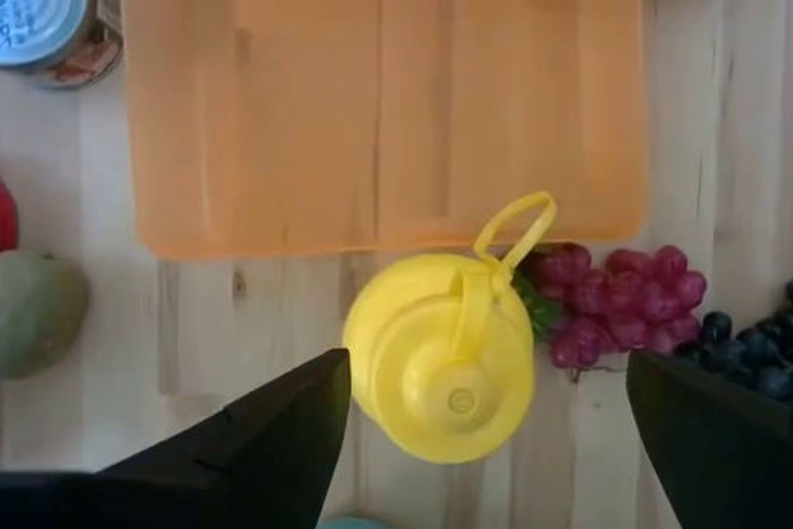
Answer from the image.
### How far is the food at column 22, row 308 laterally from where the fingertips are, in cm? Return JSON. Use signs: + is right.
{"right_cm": -23.1}

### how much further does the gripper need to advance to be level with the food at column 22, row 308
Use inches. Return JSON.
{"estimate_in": 5.3}

